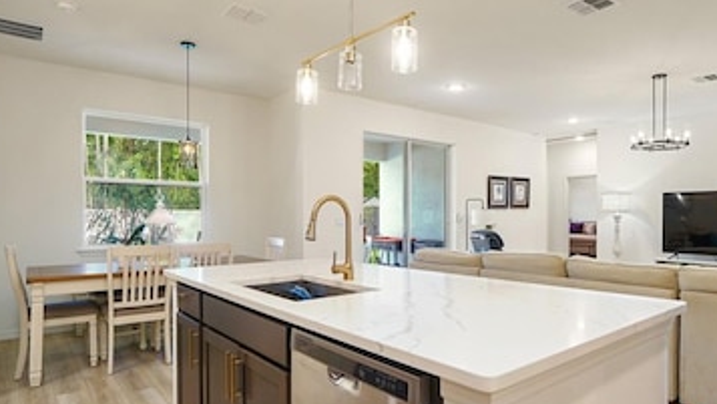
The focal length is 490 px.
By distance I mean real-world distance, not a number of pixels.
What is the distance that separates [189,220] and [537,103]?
4.43m

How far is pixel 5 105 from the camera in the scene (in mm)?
4988

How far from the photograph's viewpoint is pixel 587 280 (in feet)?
9.96

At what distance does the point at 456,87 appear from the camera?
5371 mm

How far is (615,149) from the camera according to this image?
7.09 meters

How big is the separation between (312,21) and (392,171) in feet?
10.7

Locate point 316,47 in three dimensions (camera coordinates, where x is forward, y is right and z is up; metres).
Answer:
(4.26, -0.32, 1.32)

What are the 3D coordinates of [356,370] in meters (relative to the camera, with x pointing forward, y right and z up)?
(1.29, 0.01, -0.44)

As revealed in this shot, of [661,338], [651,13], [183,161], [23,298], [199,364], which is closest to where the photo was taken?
[661,338]

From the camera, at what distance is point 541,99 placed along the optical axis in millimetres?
5751

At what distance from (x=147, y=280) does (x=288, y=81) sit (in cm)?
251

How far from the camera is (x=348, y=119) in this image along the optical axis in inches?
233

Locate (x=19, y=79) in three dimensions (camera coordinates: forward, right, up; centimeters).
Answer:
(504, -308, 114)

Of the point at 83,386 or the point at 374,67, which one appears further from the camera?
the point at 374,67

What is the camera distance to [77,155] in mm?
5309

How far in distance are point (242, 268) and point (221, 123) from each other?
3809 millimetres

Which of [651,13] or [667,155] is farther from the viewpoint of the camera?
[667,155]

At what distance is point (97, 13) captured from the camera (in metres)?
3.78

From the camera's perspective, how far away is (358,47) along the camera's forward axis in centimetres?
436

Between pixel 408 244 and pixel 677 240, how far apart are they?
374 centimetres

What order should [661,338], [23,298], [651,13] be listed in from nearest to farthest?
[661,338], [651,13], [23,298]

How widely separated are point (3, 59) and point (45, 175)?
1.10 meters

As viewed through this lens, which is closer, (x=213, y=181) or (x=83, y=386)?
(x=83, y=386)
